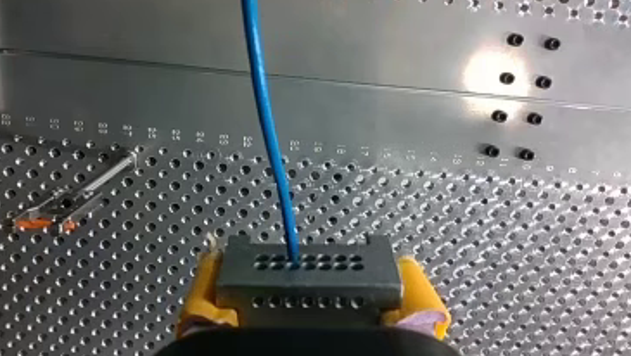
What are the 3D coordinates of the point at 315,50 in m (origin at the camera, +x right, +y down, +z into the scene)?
(0.000, -0.102, 0.422)

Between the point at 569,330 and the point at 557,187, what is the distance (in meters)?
0.146

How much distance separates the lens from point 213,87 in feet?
1.399

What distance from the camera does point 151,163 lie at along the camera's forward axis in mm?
445

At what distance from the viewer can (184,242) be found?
463mm

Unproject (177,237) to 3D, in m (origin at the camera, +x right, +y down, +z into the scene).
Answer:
(-0.123, 0.053, 0.460)

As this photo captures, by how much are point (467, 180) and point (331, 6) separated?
18.6 centimetres

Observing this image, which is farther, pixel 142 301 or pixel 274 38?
pixel 142 301

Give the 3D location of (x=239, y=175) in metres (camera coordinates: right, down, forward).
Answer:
(-0.066, -0.002, 0.447)

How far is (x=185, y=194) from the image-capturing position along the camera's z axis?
45.0 centimetres

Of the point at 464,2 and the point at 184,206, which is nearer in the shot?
the point at 464,2

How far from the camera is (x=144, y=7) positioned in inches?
16.06

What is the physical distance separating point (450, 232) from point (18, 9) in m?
0.400

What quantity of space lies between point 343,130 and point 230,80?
0.101 m

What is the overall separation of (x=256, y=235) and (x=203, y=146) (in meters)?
0.093

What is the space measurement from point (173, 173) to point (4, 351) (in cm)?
25.0

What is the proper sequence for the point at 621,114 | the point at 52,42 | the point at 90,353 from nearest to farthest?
the point at 52,42 → the point at 621,114 → the point at 90,353

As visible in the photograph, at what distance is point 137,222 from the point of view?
45.4 cm

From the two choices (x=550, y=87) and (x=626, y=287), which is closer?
(x=550, y=87)

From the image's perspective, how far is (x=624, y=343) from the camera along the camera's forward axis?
19.88 inches

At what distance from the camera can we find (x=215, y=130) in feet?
1.430

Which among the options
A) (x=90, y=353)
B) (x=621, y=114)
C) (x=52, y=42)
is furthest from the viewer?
(x=90, y=353)

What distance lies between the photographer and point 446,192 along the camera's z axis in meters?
0.457
